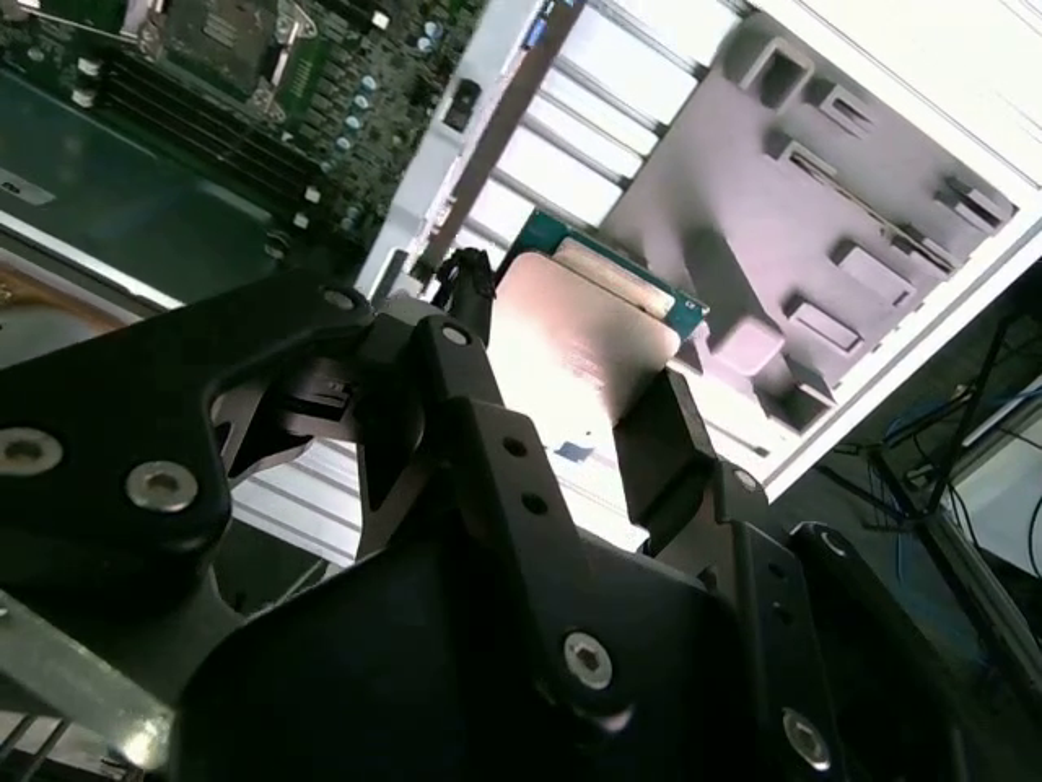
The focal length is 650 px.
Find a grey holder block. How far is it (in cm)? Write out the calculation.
Position in the image: (852, 259)
Opposite edges: (836, 247), (907, 299)
Size in the image = √((907 - 836)² + (299 - 247)²) = 88 px
True size ≈ 6.2 cm
Depth = focal length × true size / size in the image = 650 × 6.2 / 88 = 45.8 cm
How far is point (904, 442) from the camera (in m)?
1.406
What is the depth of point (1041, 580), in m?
1.558
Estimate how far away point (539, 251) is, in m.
0.137
